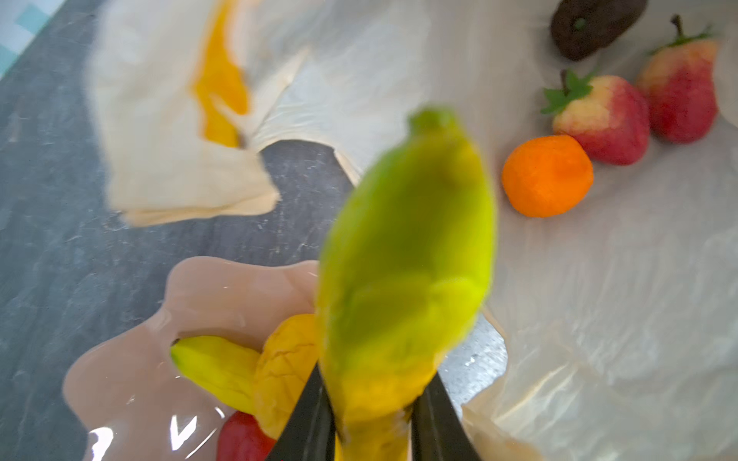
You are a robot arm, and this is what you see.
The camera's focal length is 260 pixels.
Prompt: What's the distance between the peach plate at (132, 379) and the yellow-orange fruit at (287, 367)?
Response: 0.126 metres

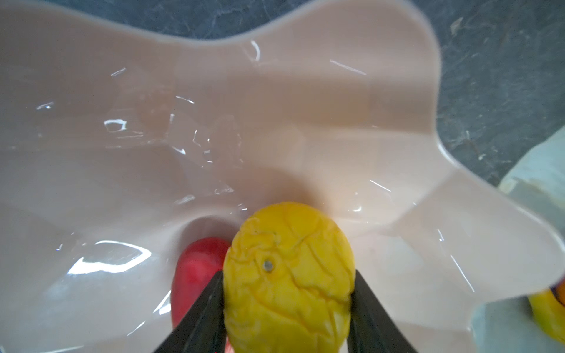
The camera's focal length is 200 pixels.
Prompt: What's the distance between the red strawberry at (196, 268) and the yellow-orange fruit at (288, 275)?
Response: 0.063 metres

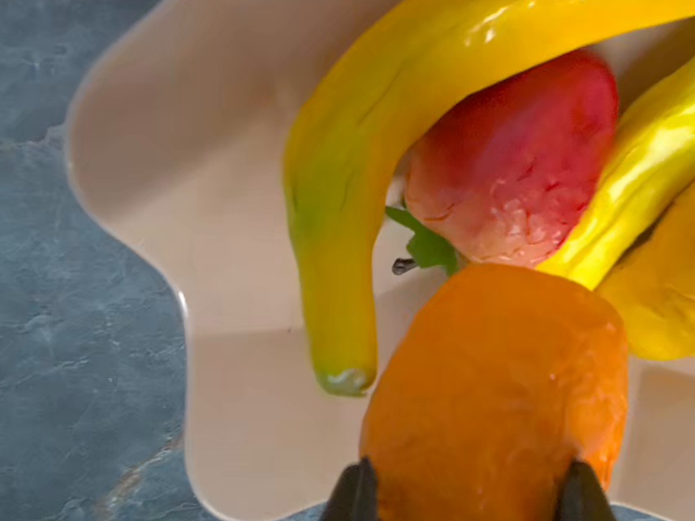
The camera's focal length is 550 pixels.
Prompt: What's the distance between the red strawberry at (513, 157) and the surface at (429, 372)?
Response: 0.077 metres

